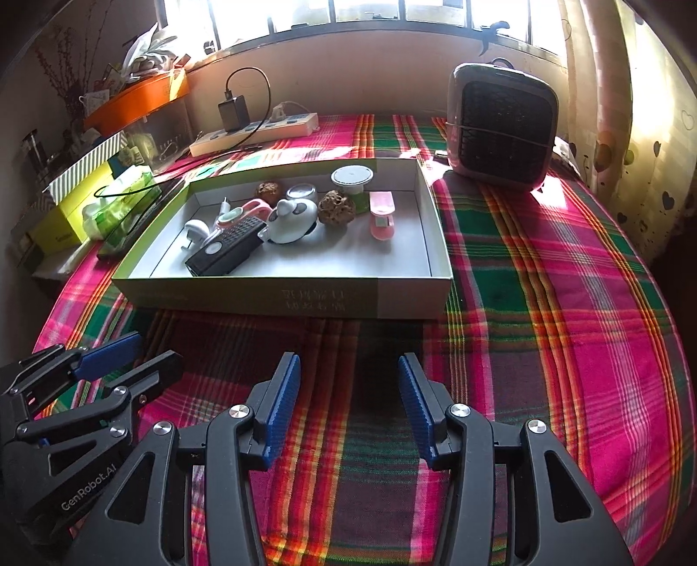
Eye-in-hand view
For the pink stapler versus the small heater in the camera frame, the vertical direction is down.
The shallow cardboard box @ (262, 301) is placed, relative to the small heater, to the left in this shot.
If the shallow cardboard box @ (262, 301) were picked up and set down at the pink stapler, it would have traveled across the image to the right.
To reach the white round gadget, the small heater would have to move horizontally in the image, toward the left.
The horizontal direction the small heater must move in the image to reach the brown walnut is left.
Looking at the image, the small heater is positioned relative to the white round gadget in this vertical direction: up.
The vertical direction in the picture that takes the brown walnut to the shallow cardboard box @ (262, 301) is down.
